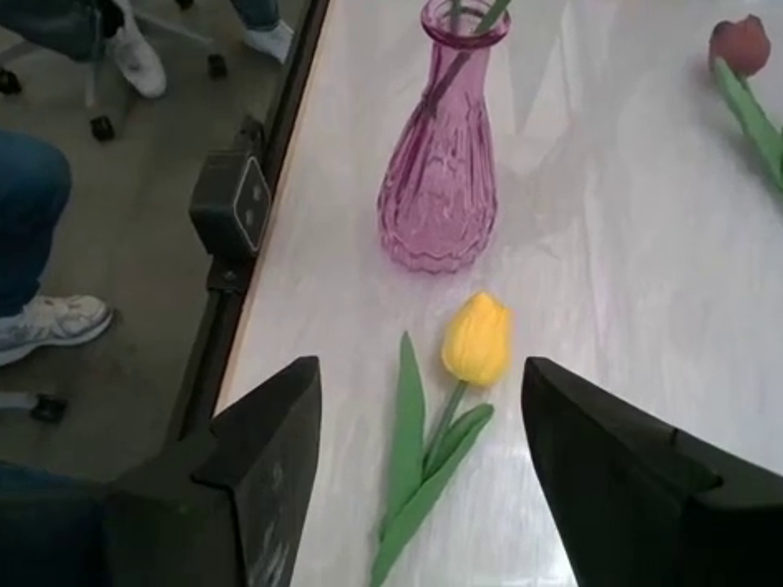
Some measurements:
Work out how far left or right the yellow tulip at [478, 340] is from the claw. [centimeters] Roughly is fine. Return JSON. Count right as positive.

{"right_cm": 4}

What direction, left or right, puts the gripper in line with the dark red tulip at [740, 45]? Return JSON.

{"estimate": "right"}

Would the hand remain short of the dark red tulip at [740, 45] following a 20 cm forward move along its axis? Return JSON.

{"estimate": true}

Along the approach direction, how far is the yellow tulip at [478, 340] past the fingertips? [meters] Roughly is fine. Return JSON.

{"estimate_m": 0.15}

